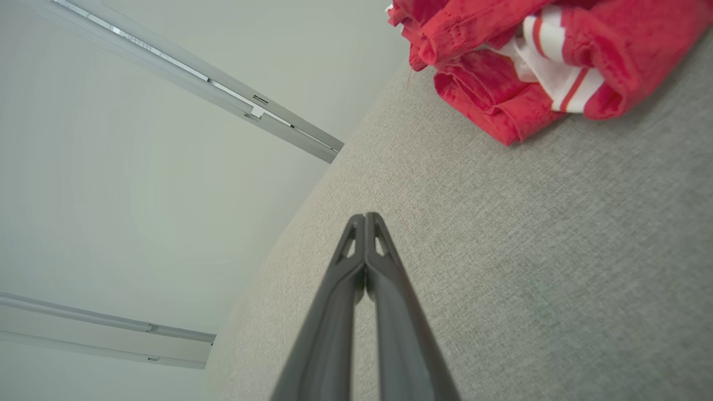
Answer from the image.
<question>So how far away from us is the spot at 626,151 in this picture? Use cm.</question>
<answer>11.6</answer>
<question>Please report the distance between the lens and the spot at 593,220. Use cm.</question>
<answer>11.8</answer>
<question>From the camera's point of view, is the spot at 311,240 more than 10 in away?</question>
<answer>Yes.</answer>
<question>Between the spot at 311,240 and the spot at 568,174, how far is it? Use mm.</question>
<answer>272</answer>
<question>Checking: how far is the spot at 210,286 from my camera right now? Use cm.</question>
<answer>98.5</answer>
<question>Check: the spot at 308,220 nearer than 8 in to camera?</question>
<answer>No.</answer>
